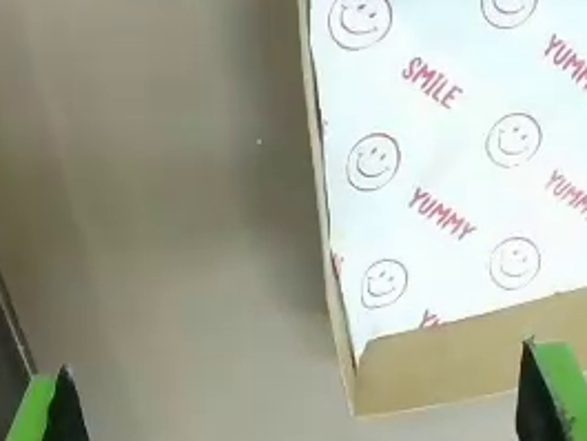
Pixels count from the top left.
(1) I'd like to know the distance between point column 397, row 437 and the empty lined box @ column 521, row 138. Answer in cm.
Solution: roughly 11.9 centimeters
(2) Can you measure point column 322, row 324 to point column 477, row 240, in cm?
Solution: roughly 5.6 centimeters
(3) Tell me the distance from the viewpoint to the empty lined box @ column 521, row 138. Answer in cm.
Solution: roughly 23.6 centimeters
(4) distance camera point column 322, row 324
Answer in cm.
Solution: roughly 25.8 centimeters
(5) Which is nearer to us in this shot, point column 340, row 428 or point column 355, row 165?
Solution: point column 355, row 165
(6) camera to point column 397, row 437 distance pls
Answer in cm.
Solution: roughly 28.6 centimeters
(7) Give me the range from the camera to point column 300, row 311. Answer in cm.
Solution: roughly 25.5 centimeters
